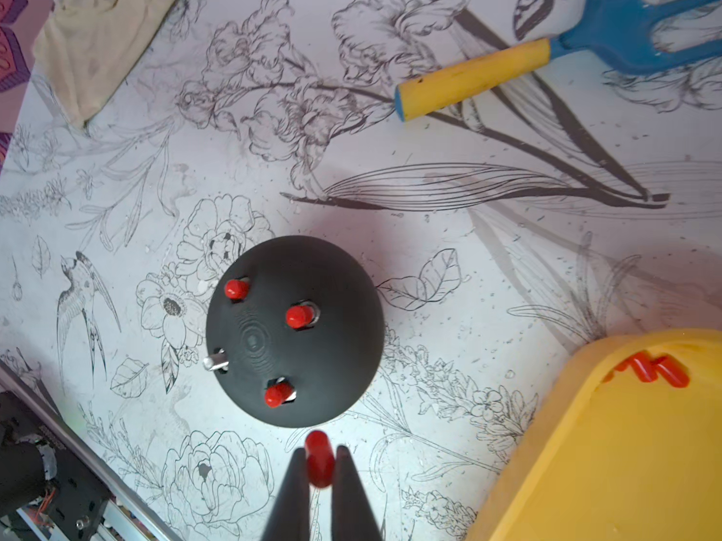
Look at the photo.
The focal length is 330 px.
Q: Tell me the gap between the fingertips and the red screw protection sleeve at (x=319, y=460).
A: Around 0.6 cm, I'd say.
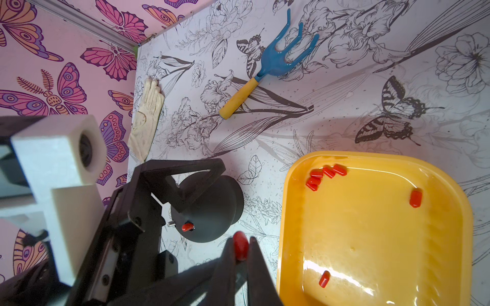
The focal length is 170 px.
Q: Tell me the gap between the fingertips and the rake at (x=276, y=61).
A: Around 31.1 cm, I'd say.
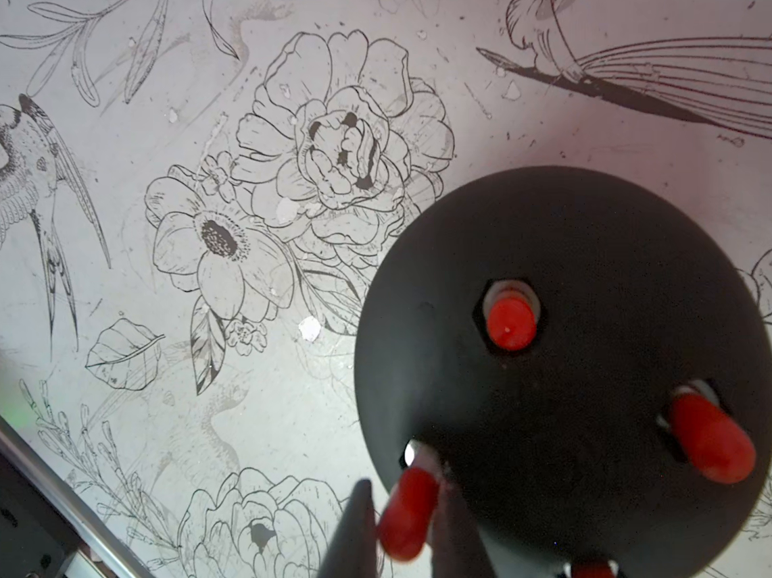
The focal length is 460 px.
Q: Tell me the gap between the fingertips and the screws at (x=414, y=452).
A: Around 1.1 cm, I'd say.
